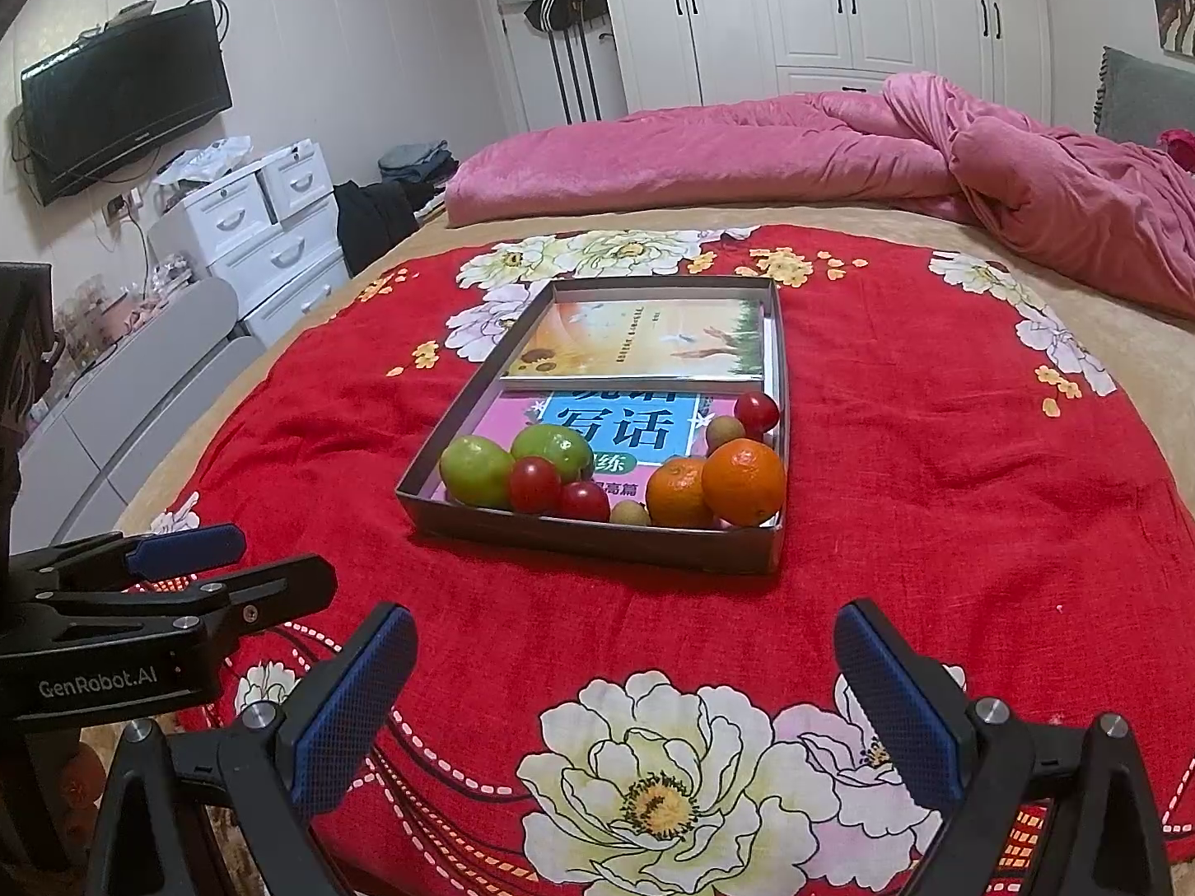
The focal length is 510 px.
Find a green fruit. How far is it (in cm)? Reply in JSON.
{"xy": [476, 467], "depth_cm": 26.5}
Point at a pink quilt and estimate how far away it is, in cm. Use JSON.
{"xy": [988, 177], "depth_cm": 47.0}
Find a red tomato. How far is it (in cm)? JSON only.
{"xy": [535, 482], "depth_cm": 25.7}
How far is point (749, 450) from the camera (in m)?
0.233
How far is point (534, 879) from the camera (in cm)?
16.0
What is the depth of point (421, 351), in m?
0.464
